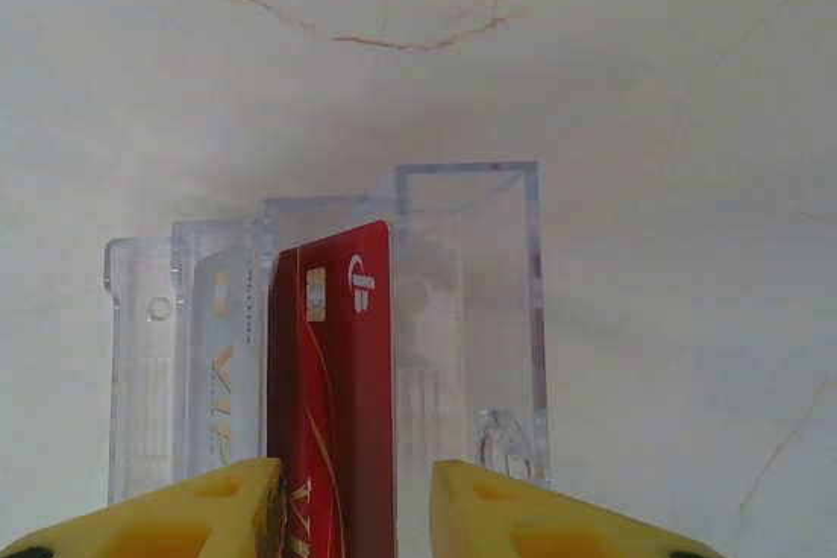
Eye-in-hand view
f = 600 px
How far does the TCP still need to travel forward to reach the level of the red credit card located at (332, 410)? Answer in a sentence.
Counting only the direction the gripper points, the red credit card located at (332, 410) is ahead of the jaw tips by 0.8 in.
